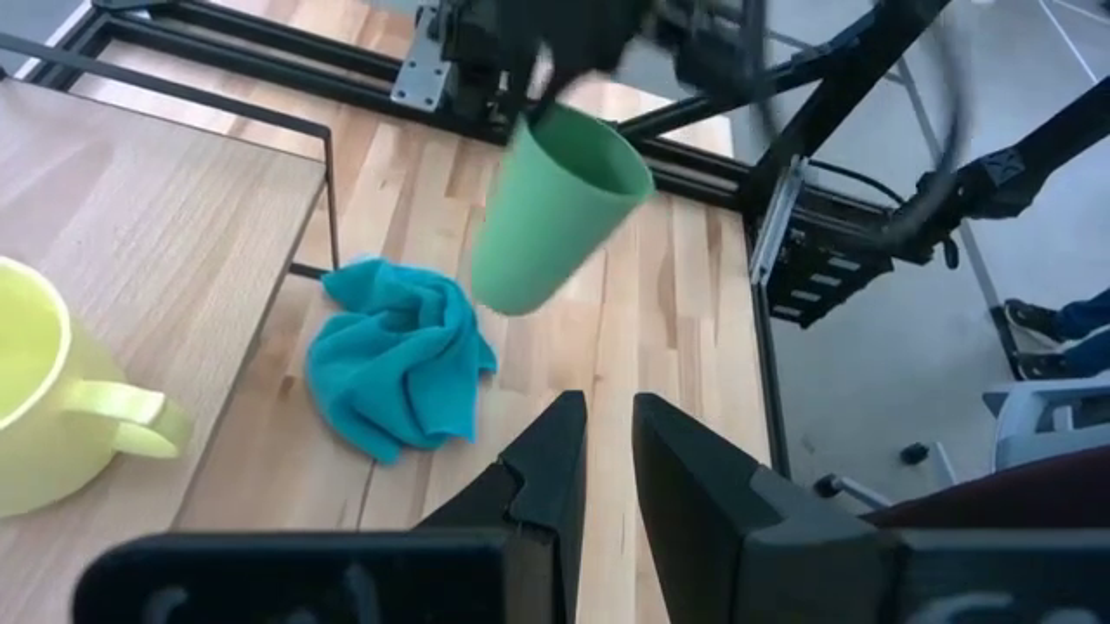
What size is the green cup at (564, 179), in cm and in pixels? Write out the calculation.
Real span ≈ 12.7 cm
Endpoints: (472, 273), (614, 128)
Apparent span = √((614 − 472)² + (273 − 128)²) = 203 px
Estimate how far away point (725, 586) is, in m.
0.062
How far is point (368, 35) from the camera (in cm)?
67.7
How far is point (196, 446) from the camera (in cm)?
28.2
